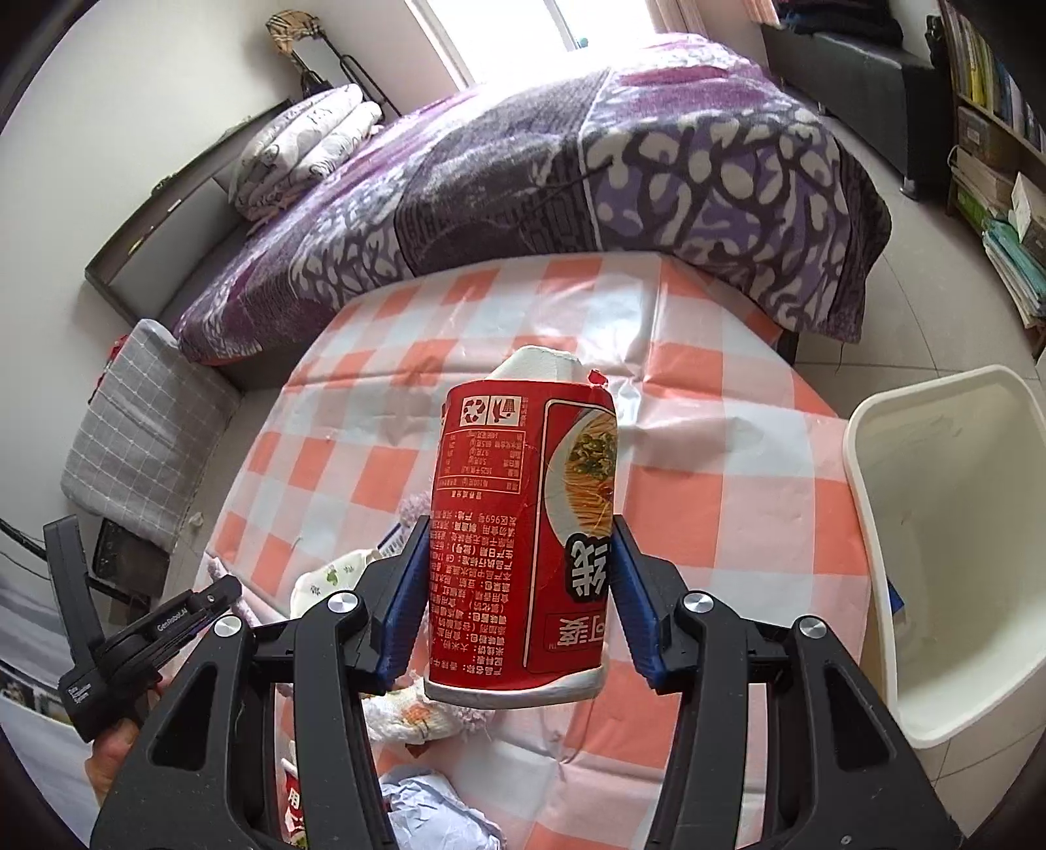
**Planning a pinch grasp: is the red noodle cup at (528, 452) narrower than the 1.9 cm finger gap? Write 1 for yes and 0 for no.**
0

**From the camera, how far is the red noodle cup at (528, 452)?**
10 cm

